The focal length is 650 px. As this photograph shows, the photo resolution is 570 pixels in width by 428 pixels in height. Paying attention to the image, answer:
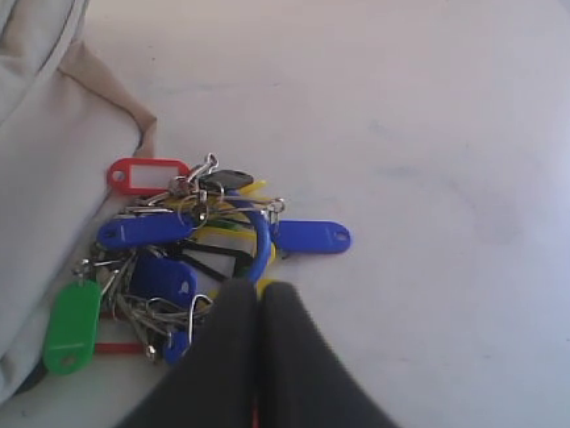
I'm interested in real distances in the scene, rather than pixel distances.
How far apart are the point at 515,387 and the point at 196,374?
25.6 cm

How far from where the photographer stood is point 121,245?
12.92 inches

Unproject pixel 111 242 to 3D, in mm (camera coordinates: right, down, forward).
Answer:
(-88, 15, 329)

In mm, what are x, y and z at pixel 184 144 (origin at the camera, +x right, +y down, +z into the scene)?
(-69, -48, 441)

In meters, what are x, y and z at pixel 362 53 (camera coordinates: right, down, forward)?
(0.067, -0.138, 0.551)

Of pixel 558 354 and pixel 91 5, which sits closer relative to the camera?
pixel 558 354

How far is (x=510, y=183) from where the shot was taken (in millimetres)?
421

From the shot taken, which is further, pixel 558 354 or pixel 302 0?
pixel 302 0

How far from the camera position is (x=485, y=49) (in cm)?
56.2

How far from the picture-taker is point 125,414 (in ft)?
0.95

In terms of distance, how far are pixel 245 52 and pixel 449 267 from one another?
0.911 ft

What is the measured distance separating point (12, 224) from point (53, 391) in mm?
77

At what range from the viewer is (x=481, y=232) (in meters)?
0.39

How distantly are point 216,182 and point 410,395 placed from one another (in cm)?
14.9

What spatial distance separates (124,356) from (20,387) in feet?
0.15

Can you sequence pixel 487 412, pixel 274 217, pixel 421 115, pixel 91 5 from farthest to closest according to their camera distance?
pixel 91 5
pixel 421 115
pixel 274 217
pixel 487 412

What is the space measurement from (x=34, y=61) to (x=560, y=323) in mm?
275

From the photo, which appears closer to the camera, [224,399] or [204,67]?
[224,399]

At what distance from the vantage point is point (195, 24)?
0.58 metres

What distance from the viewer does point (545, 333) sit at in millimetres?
332

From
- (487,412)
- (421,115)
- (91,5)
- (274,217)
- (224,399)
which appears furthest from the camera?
(91,5)

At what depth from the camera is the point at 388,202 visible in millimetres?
402

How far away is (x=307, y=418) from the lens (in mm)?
77
